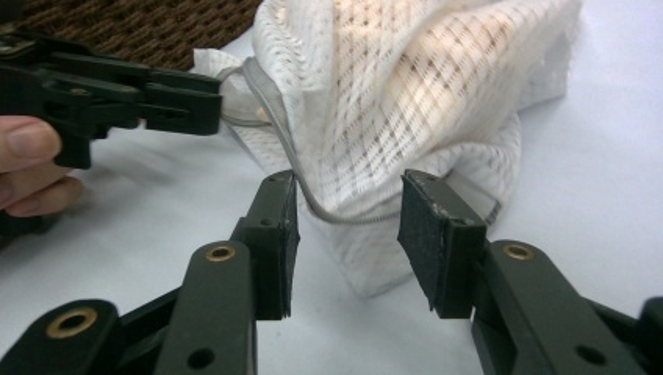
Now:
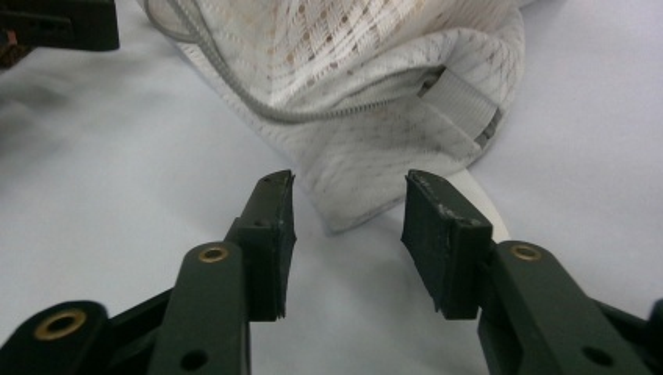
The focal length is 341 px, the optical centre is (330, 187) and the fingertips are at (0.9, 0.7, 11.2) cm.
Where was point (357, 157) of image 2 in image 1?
[380, 235]
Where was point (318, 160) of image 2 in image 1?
[347, 235]
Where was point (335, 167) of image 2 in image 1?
[362, 242]
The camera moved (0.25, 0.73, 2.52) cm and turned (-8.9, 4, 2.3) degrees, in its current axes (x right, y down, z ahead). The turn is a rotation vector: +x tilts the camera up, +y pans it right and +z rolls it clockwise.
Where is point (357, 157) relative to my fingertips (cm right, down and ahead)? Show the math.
Match in image 1: (380, 235)
Lens distortion: small
Without the rotation = (380, 235) rotated by (8.9, -4, -2.3) degrees = (356, 180)
Parallax in y = 180 - 157 = 23 px
Pixels from centre = 180 - 187 = -7 px
Depth = (focal length × move down - pixels from centre × move ahead) / parallax = (341 × 0.73 - (-7) × 2.52) / 23 = (248.93 - (-17.64)) / 23 = 266.57 / 23 = 11.6 cm
Right of the camera = (x - centre x) × depth / focal length = (357 - 330) × 11.6 / 341 = 0.9 cm
Down from the camera = (y - centre y) × depth / focal length = (157 - 187) × 11.6 / 341 = -1.0 cm
From the fingertips = (right, down, depth) - fingertips = (0.9, -1.0, 11.6) - (0.9, 0.7, 11.2) = (0.0, -1.7, 0.4) cm
Between the fingers? maybe
